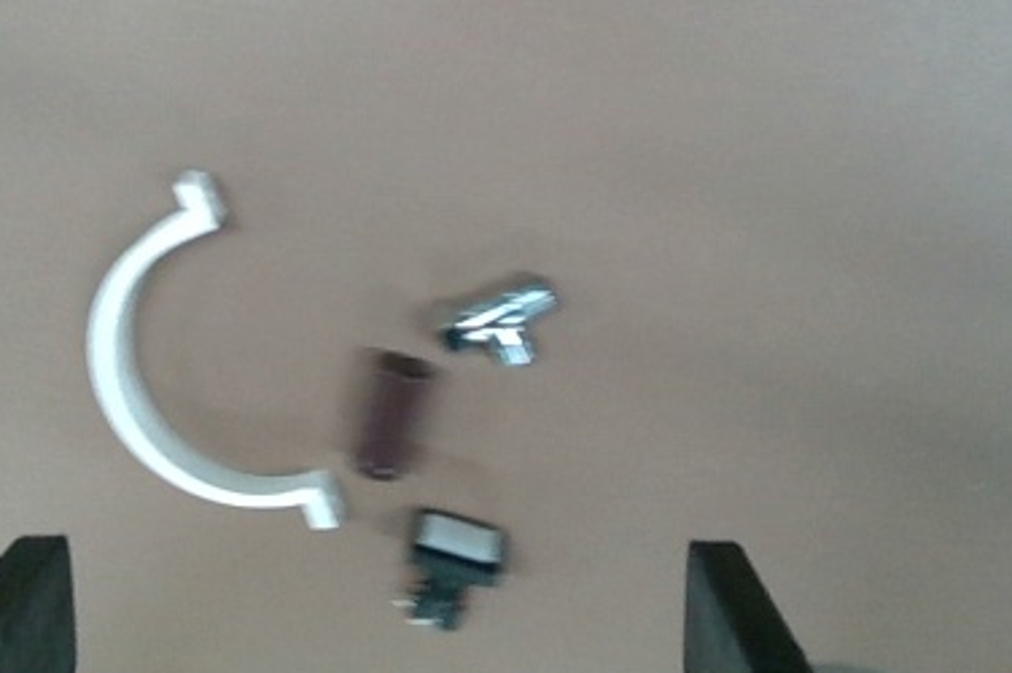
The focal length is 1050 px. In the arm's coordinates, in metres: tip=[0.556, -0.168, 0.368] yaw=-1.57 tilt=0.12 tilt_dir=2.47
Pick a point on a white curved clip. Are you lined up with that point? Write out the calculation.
White curved clip: at (117, 375)
Where the gripper would land: (479, 194)
Offset right in the image ≈ -0.192 m
Offset up in the image ≈ -0.094 m
Image right, in the arm's axes = (cos(yaw), sin(yaw)) = (cos(-1.57), sin(-1.57)) = (0.001, -1.000)
Image up, in the arm's axes = (-sin(yaw), cos(yaw)) = (1.000, 0.001)
Move = offset right × image right + offset up × image up = -0.192 × (0.001, -1.000) + (-0.094) × (1.000, 0.001) = (-0.094, 0.192) m
New position = tip + move = (0.556, -0.168) + (-0.094, 0.192) = (0.462, 0.024) m
Distance to move = √((-0.094)² + 0.192²) = 0.214 m
Lined up (within 0.02 m)? 0.214 ≥ 0.02, so no
